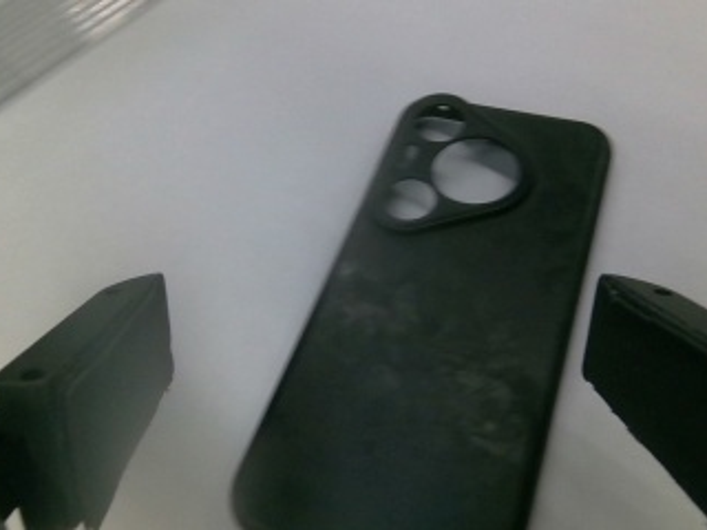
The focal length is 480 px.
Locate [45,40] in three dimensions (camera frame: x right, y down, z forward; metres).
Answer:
(-0.179, -0.130, 0.269)

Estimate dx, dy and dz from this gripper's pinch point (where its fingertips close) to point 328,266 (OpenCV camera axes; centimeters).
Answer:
(-1.3, -0.6, 6.3)

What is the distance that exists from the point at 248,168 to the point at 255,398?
0.319ft

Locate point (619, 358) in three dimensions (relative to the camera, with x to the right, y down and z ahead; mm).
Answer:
(48, 17, 88)

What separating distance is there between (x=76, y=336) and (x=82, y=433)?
0.015 meters

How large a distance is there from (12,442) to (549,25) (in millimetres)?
237

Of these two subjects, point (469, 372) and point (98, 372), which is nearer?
point (98, 372)

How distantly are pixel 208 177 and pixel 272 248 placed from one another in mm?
49

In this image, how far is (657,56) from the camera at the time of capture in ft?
0.639

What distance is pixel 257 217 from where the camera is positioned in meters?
0.190

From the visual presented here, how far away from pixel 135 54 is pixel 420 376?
0.747 feet

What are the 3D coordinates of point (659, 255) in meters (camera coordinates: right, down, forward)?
(0.099, -0.003, 0.159)

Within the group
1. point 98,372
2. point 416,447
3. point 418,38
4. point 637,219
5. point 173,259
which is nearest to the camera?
point 98,372

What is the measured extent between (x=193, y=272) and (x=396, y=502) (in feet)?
0.359

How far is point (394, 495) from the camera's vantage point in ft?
0.426

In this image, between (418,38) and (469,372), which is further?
(418,38)

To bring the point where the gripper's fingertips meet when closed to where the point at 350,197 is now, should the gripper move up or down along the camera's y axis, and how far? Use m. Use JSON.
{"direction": "up", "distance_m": 0.033}

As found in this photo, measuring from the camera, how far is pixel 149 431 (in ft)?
0.517

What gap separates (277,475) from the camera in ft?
0.451

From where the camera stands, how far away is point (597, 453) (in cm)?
13.6

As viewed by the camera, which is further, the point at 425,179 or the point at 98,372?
the point at 425,179

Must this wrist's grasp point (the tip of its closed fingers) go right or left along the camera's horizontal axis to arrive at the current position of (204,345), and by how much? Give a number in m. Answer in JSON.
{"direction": "left", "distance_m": 0.057}

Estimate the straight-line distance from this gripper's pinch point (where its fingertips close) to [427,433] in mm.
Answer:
50

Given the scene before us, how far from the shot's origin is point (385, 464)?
13.4cm

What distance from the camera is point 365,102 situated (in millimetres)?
210

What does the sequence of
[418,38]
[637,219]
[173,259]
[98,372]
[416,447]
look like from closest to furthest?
[98,372]
[416,447]
[637,219]
[173,259]
[418,38]

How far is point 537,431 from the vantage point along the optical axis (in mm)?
133
